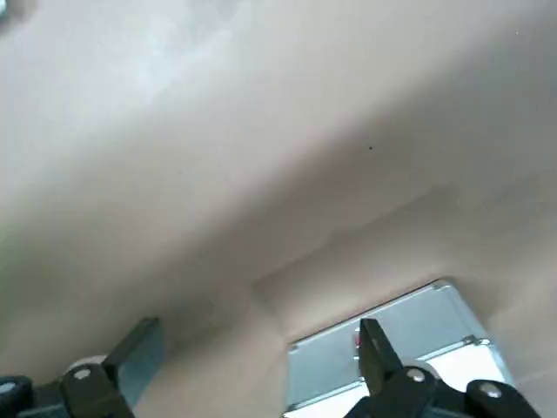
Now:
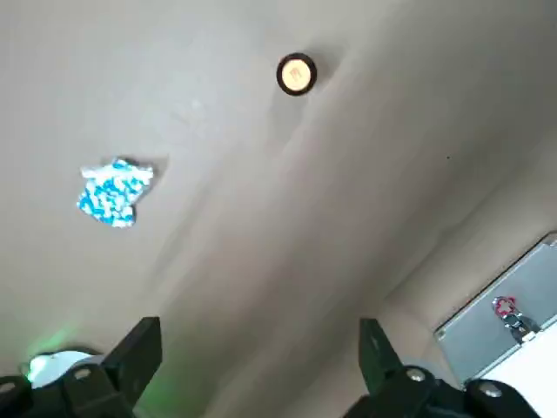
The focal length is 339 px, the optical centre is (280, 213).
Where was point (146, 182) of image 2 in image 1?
out of view
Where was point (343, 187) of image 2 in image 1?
[243, 135]
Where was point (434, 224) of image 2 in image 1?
[330, 221]
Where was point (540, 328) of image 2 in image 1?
hidden
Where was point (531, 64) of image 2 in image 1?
[489, 78]
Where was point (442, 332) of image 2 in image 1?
[296, 346]
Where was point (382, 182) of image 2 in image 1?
[289, 147]
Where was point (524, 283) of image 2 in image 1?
[396, 320]
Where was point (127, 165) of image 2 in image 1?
out of view
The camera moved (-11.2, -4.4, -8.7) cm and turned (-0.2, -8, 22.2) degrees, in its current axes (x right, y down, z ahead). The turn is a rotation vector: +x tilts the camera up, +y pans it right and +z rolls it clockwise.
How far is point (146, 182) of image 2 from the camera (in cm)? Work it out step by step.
Same point in image 1: out of view, so can't triangulate
Depth by eye ≈ 48.3 cm
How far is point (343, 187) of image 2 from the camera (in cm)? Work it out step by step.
Same point in image 1: (243, 135)
Lens distortion: small
Corrected for the turn = (243, 135) rotated by (0.2, 8, -22.2) degrees = (263, 145)
Disparity in x = 263 − 343 = -80 px
Pixels from centre = 263 − 280 = -17 px
Depth = (focal length × move right − pixels from centre × move ahead) / disparity = (339 × (-11.2) − (-17) × (-8.7)) / (-80) = (-3796.8 − 147.9) / (-80) = -3944.7 / (-80) = 49.3 cm
